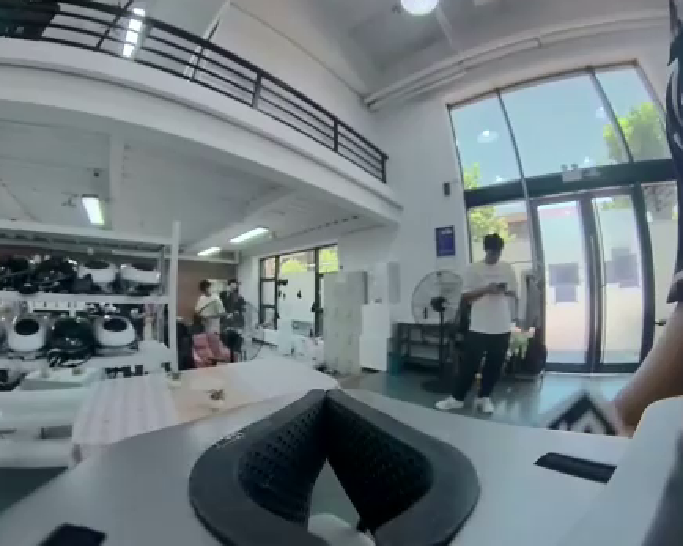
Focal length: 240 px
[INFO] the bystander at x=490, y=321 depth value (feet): 7.0
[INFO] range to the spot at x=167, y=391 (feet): 2.9
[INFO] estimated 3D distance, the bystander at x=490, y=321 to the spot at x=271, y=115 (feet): 10.6
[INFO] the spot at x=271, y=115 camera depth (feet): 7.9
